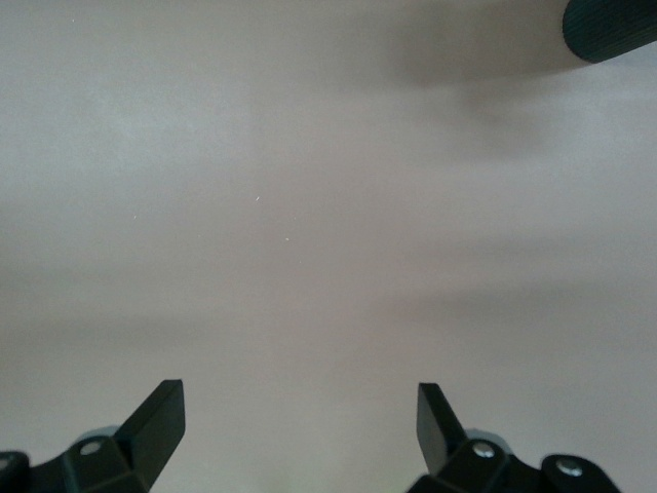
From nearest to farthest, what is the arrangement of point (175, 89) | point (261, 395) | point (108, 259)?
1. point (175, 89)
2. point (108, 259)
3. point (261, 395)

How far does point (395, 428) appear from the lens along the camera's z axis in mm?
608

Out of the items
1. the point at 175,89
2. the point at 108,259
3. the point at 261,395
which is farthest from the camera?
the point at 261,395

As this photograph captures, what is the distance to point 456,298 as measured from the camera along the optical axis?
566 mm

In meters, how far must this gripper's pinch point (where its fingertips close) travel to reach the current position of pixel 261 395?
0.473

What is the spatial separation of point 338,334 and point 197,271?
22.0 cm

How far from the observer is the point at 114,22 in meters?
0.496

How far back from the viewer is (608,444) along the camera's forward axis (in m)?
0.611

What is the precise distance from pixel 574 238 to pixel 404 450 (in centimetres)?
40.3

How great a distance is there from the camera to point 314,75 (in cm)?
50.8

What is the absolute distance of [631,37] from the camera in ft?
1.346

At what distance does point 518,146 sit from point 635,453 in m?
0.514

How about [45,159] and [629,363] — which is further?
[629,363]

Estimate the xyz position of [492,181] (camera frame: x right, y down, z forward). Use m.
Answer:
(0.217, -0.090, 0.533)

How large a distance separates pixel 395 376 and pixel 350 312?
12.1cm

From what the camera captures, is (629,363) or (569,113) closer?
(569,113)

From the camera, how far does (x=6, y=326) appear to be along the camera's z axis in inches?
22.73

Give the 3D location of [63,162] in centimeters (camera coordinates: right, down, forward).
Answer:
(-36.1, -11.5, 53.0)

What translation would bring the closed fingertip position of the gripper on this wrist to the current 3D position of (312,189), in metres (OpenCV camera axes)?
(-0.014, -0.139, 0.373)

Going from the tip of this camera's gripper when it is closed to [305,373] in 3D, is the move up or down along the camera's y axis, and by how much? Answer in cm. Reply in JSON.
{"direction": "down", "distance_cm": 12.6}

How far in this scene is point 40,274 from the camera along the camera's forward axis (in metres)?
0.562

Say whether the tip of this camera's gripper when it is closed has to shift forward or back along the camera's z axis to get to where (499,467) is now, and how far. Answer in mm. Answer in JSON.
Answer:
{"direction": "back", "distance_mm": 66}

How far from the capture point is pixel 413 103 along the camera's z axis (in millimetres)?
514

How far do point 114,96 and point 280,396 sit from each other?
478 millimetres

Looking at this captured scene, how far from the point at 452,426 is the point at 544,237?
0.510 m

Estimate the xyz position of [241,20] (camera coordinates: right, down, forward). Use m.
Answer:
(-0.112, -0.287, 0.495)
